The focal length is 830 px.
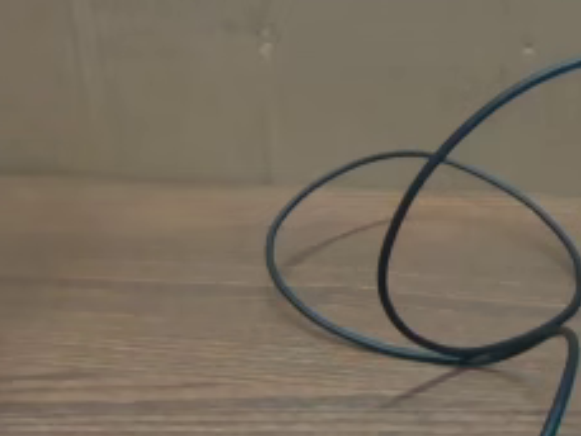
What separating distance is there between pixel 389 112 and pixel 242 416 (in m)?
0.29

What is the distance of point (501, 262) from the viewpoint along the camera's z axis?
52.2 centimetres

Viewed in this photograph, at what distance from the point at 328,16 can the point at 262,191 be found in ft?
0.47

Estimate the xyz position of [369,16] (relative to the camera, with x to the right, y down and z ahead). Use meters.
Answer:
(0.058, -0.145, 0.588)

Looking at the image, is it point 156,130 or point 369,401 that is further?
point 156,130

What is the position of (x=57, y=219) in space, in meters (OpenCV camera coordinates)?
(-0.169, 0.001, 0.625)

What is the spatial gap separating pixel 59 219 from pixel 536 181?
0.36m

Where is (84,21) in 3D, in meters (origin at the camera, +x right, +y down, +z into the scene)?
(-0.155, -0.150, 0.645)

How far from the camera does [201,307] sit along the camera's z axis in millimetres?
497

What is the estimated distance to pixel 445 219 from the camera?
581 millimetres

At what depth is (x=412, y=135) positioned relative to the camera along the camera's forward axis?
619 mm

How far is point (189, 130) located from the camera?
66.3 centimetres

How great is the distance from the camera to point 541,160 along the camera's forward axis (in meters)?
0.60

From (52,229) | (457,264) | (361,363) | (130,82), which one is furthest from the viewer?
(130,82)

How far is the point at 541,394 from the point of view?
1.313 feet

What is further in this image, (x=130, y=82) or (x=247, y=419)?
(x=130, y=82)

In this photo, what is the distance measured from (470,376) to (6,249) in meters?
0.34

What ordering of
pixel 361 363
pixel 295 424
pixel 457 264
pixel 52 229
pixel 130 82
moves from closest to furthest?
pixel 295 424
pixel 361 363
pixel 457 264
pixel 52 229
pixel 130 82

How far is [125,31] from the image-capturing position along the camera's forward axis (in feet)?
2.10

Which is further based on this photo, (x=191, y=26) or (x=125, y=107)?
(x=125, y=107)

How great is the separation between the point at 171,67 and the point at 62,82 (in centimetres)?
9.4

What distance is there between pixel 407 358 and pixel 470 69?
0.807 ft

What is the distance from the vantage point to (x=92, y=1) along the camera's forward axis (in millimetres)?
636
